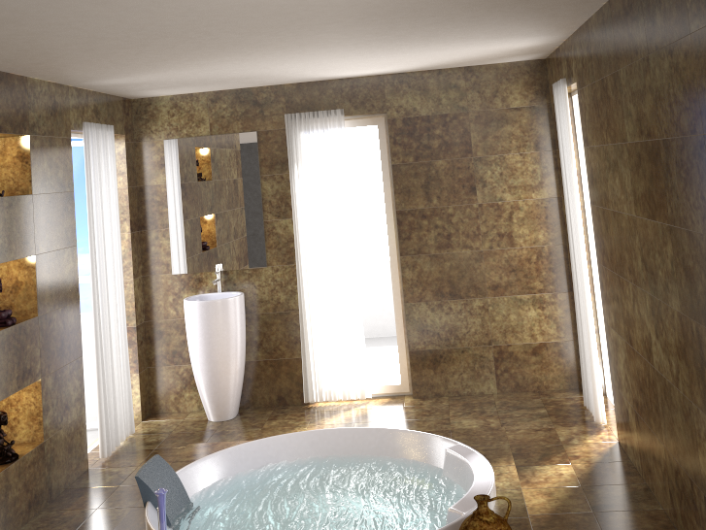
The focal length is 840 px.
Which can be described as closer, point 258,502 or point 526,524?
point 526,524

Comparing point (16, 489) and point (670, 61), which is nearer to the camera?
point (670, 61)

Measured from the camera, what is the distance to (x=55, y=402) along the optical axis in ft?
17.5

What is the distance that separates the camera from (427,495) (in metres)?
4.67

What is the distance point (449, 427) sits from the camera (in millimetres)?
6003

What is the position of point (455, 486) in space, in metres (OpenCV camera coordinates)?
(0.54, 1.13, 4.76)

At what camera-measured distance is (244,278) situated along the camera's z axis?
6789mm

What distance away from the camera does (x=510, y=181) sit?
21.3ft

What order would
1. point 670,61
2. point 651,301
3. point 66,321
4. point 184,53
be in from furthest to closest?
1. point 66,321
2. point 184,53
3. point 651,301
4. point 670,61

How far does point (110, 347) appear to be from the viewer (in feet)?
19.9

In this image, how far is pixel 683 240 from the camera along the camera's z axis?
11.1ft

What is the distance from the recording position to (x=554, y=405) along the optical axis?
629 centimetres

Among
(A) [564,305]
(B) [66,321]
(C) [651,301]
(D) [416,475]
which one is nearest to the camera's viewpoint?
(C) [651,301]

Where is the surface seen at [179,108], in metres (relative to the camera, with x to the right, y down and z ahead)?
(-1.41, -1.25, 6.68)

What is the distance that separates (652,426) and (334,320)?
2844 millimetres

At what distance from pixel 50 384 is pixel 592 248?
380cm

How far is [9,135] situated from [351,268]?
280 cm

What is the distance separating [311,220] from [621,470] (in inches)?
111

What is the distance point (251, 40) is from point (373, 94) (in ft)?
7.62

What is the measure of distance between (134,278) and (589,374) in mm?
3427

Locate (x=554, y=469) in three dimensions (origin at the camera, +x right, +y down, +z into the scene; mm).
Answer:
(1133, 1114, 5098)

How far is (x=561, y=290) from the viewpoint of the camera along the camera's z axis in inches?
259
